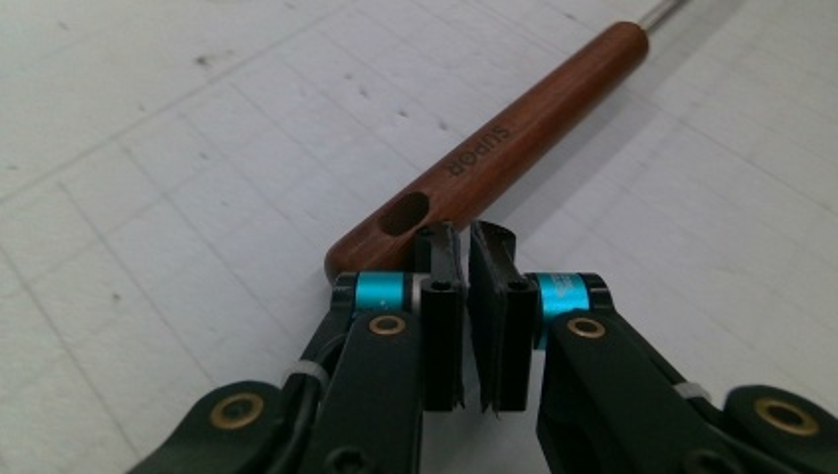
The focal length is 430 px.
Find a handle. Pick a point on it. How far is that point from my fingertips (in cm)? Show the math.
Where the fingertips would meet: pixel (455, 265), depth ~ 11.4 cm
Handle: pixel (512, 133), depth ~ 10.5 cm
Forward = object depth - fingertip depth = 10.5 - 11.4 = -0.9 cm
Right of the fingertips ~ 1.3 cm
Down from the fingertips ~ -3.3 cm
Distance = sqrt(forward**2 + right**2 + down**2) = sqrt((-0.9)**2 + 1.3**2 + (-3.3)**2) = 3.7 cm
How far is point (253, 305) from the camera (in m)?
0.111
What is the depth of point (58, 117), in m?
0.138
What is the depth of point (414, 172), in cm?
13.2
